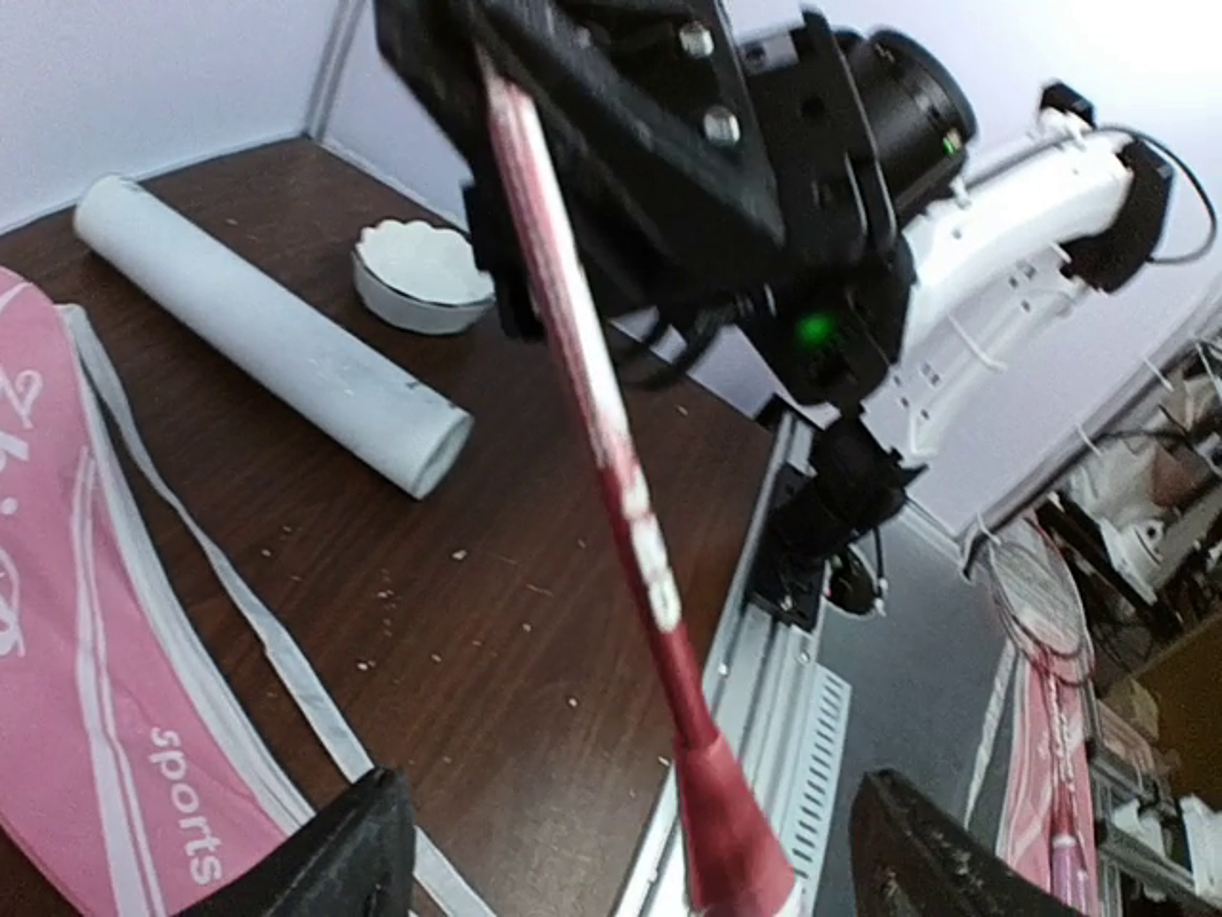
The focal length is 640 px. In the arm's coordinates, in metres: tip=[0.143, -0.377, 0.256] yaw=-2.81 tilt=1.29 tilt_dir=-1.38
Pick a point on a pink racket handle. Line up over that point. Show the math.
Pink racket handle: at (739, 877)
Spot straight below the gripper: below the image
Error right in the image ≈ 0.026 m
Error up in the image ≈ -0.007 m (measured in the arm's xy plane; from this camera angle, the point appears above the landing spot)
Image right, in the arm's axes = (cos(yaw), sin(yaw)) = (cos(-2.81), sin(-2.81)) = (-0.946, -0.326)
Image up, in the arm's axes = (-sin(yaw), cos(yaw)) = (0.326, -0.946)
Move = error right · image right + error up · image up = 0.026 · (-0.946, -0.326) + (-0.007) · (0.326, -0.946) = (-0.027, -0.002) m
Target = tip + move = (0.143, -0.377) + (-0.027, -0.002) = (0.116, -0.379) m
Length of the move = √((-0.027)² + (-0.002)²) = 0.027 m
Lined up before the move (within 0.02 m)? 0.027 ≥ 0.02, so no
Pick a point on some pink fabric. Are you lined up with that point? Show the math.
Pink fabric: at (125, 801)
Spot straight below the gripper: below the image
Error right in the image ≈ -0.138 m
Error up in the image ≈ 0.016 m
Image right, in the arm's axes = (cos(yaw), sin(yaw)) = (cos(-2.81), sin(-2.81)) = (-0.946, -0.326)
Image up, in the arm's axes = (-sin(yaw), cos(yaw)) = (0.326, -0.946)
Move = error right · image right + error up · image up = -0.138 · (-0.946, -0.326) + 0.016 · (0.326, -0.946) = (0.136, 0.030) m
Target = tip + move = (0.143, -0.377) + (0.136, 0.030) = (0.279, -0.347) m
Length of the move = √(0.136² + 0.030²) = 0.139 m
Lined up (within 0.02 m)? 0.139 ≥ 0.02, so no
